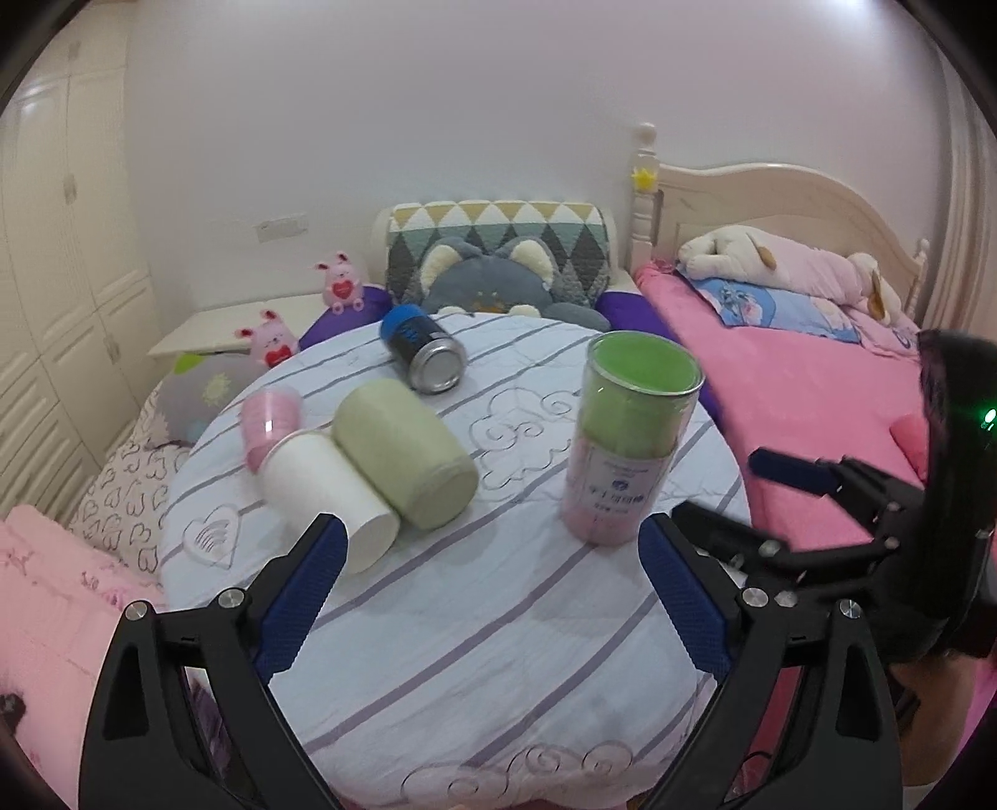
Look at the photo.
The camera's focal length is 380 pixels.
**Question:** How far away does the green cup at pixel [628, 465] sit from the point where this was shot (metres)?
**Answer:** about 0.199 m

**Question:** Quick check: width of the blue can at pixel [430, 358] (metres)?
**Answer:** about 0.058 m

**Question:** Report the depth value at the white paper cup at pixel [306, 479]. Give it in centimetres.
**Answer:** about 22.4 cm

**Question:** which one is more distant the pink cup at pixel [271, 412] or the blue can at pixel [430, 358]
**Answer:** the blue can

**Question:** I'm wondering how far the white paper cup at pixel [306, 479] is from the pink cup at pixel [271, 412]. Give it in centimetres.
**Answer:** about 11.1 cm

